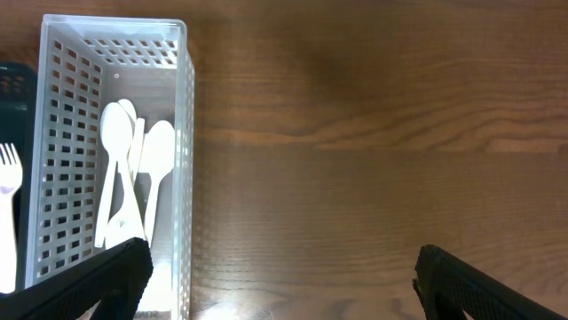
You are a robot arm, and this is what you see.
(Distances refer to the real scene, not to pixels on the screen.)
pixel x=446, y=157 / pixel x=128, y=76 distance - 403 mm
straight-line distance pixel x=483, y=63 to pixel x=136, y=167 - 454 mm
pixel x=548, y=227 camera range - 367 mm
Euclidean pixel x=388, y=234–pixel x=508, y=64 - 275 mm
